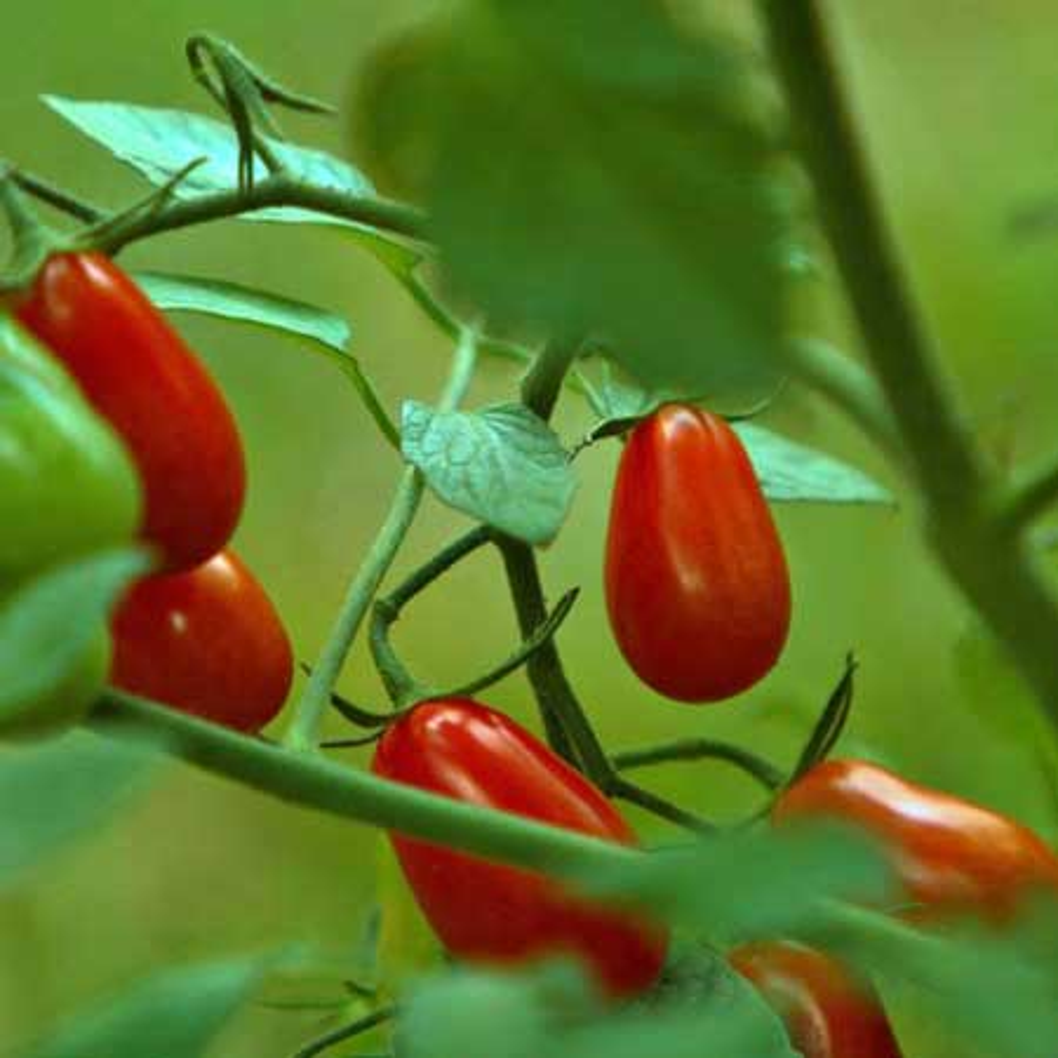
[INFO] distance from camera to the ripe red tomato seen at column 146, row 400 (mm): 446
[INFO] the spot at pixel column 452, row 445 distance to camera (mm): 486
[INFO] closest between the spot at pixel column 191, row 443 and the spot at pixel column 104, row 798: spot at pixel column 104, row 798
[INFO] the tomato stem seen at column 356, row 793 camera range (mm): 397
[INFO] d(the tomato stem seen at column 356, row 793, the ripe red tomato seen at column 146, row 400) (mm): 72
